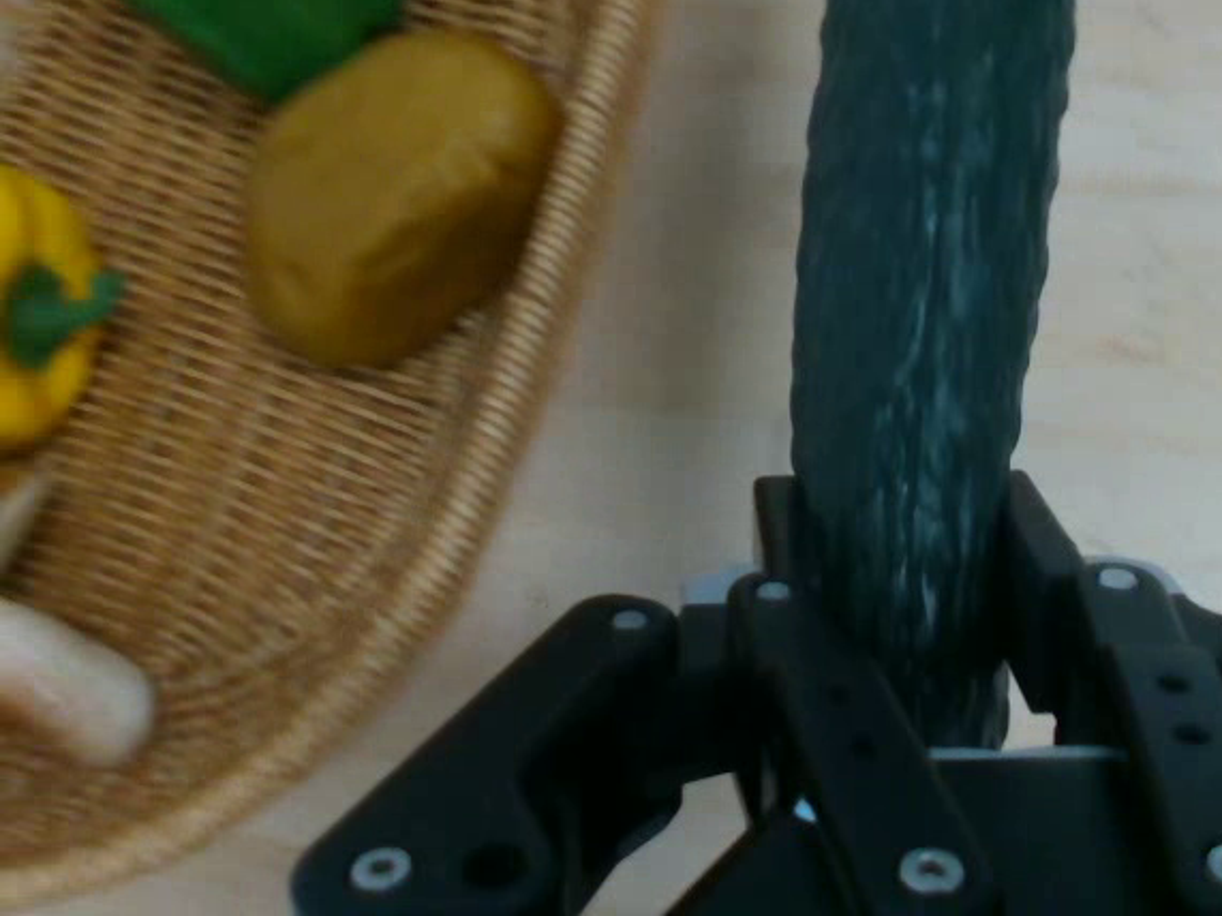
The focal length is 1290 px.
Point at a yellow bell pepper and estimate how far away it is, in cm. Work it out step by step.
Position in the image: (58, 294)
Endpoints: (60, 195), (60, 422)
Apparent size = 422 - 195 = 227 px
Actual size ≈ 6.3 cm
Depth = focal length × actual size / apparent size = 1290 × 6.3 / 227 = 35.8 cm
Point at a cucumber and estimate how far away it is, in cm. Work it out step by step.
Position in the image: (949, 26)
Endpoints: (799, 296), (1035, 319)
Apparent size = √((1035 - 799)² + (319 - 296)²) = 237 px
Actual size ≈ 3.1 cm
Depth = focal length × actual size / apparent size = 1290 × 3.1 / 237 = 16.9 cm
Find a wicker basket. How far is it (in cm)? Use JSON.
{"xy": [264, 525], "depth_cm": 35.9}
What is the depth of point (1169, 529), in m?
0.324
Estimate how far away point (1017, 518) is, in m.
0.171
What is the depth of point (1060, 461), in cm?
33.3
